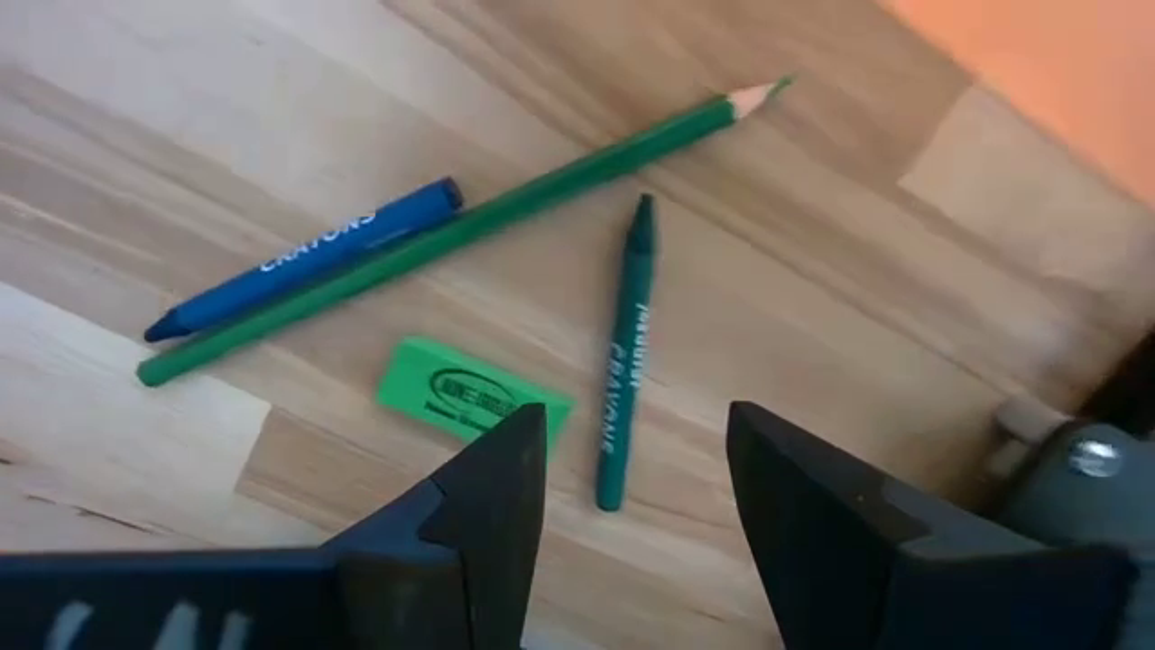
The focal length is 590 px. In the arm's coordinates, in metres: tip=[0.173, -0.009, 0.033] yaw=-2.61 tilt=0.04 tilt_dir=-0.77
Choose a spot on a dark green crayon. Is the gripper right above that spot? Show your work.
Dark green crayon: at (632, 322)
Going straight down, the gripper lands at: (629, 339)
Gap right in the picture ≈ 0.001 m
Gap up in the picture ≈ 0.005 m
Picture right, in the arm's axes = (cos(yaw), sin(yaw)) = (cos(-2.61), sin(-2.61)) = (-0.862, -0.507)
Picture up, in the arm's axes = (-sin(yaw), cos(yaw)) = (0.507, -0.862)
Move = gap right × picture right + gap up × picture up = 0.001 × (-0.862, -0.507) + 0.005 × (0.507, -0.862) = (0.002, -0.005) m
Target = tip + move = (0.173, -0.009) + (0.002, -0.005) = (0.175, -0.014) m
Distance to move = √(0.002² + (-0.005)²) = 0.005 m
Lined up (within 0.02 m)? 0.005 < 0.02, so yes
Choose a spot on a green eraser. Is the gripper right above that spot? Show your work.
Green eraser: at (443, 387)
Going straight down, the gripper lands at: (629, 339)
Gap right in the picture ≈ -0.049 m
Gap up in the picture ≈ -0.012 m
Picture right, in the arm's axes = (cos(yaw), sin(yaw)) = (cos(-2.61), sin(-2.61)) = (-0.862, -0.507)
Picture up, in the arm's axes = (-sin(yaw), cos(yaw)) = (0.507, -0.862)
Move = gap right × picture right + gap up × picture up = -0.049 × (-0.862, -0.507) + (-0.012) × (0.507, -0.862) = (0.036, 0.035) m
Target = tip + move = (0.173, -0.009) + (0.036, 0.035) = (0.209, 0.026) m
Distance to move = √(0.036² + 0.035²) = 0.050 m
Lined up (within 0.02 m)? 0.050 ≥ 0.02, so no
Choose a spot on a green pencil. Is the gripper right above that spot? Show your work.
Green pencil: at (683, 129)
Going straight down, the gripper lands at: (629, 339)
Gap right in the picture ≈ 0.011 m
Gap up in the picture ≈ 0.053 m
Picture right, in the arm's axes = (cos(yaw), sin(yaw)) = (cos(-2.61), sin(-2.61)) = (-0.862, -0.507)
Picture up, in the arm's axes = (-sin(yaw), cos(yaw)) = (0.507, -0.862)
Move = gap right × picture right + gap up × picture up = 0.011 × (-0.862, -0.507) + 0.053 × (0.507, -0.862) = (0.017, -0.051) m
Target = tip + move = (0.173, -0.009) + (0.017, -0.051) = (0.190, -0.060) m
Distance to move = √(0.017² + (-0.051)²) = 0.054 m
Lined up (within 0.02 m)? 0.054 ≥ 0.02, so no
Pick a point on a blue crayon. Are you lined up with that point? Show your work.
Blue crayon: at (419, 210)
Going straight down, the gripper lands at: (629, 339)
Gap right in the picture ≈ -0.051 m
Gap up in the picture ≈ 0.034 m
Picture right, in the arm's axes = (cos(yaw), sin(yaw)) = (cos(-2.61), sin(-2.61)) = (-0.862, -0.507)
Picture up, in the arm's axes = (-sin(yaw), cos(yaw)) = (0.507, -0.862)
Move = gap right × picture right + gap up × picture up = -0.051 × (-0.862, -0.507) + 0.034 × (0.507, -0.862) = (0.061, -0.003) m
Target = tip + move = (0.173, -0.009) + (0.061, -0.003) = (0.234, -0.012) m
Distance to move = √(0.061² + (-0.003)²) = 0.061 m
Lined up (within 0.02 m)? 0.061 ≥ 0.02, so no
